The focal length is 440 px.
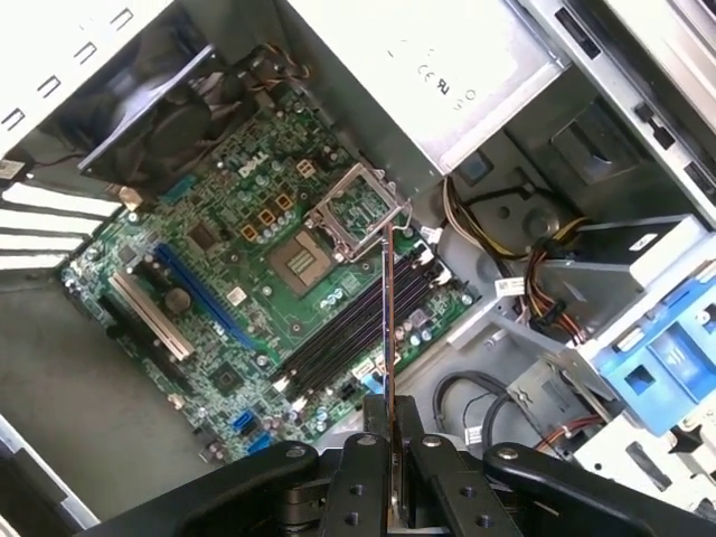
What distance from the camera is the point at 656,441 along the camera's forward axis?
21.4 centimetres

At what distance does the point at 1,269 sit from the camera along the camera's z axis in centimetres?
30.3

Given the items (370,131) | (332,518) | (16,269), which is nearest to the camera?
(332,518)

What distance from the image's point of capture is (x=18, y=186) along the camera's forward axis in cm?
24.4

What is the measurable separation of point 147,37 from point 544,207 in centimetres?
30.1

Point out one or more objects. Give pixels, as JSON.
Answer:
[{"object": "ram", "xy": [388, 314]}]

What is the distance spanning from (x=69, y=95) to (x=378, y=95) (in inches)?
5.50

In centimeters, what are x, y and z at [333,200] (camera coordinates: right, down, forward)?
(-2.0, -5.7, 35.2)

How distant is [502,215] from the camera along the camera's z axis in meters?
0.362

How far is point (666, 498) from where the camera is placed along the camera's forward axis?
215 mm

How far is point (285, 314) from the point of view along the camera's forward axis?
0.358 m

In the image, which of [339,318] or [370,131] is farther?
[339,318]

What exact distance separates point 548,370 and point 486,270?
9.3 cm

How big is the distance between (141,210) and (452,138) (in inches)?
9.97

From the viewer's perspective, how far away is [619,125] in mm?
207

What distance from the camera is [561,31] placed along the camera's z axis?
0.198m

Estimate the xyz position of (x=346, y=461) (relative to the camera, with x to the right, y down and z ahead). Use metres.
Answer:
(-0.003, 0.044, 0.104)

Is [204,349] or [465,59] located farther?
[204,349]
